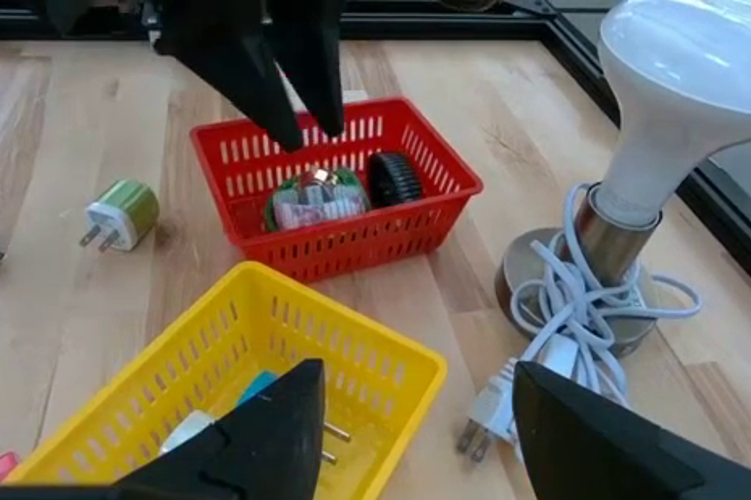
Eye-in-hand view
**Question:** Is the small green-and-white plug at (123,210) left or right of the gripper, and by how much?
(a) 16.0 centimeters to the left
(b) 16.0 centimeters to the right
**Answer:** (a)

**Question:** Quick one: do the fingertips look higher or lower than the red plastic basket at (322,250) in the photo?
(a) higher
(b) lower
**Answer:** (b)

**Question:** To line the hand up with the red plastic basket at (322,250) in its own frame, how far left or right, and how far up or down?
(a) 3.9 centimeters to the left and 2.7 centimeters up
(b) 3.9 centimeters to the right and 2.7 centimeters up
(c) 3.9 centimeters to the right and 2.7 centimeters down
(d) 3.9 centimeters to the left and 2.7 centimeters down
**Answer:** (d)

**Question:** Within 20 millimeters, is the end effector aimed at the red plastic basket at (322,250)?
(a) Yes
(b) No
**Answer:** (b)

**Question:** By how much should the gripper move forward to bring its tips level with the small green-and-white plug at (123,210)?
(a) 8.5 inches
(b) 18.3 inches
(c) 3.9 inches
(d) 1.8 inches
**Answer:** (a)

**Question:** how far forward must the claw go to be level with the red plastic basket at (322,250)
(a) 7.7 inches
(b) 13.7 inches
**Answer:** (a)

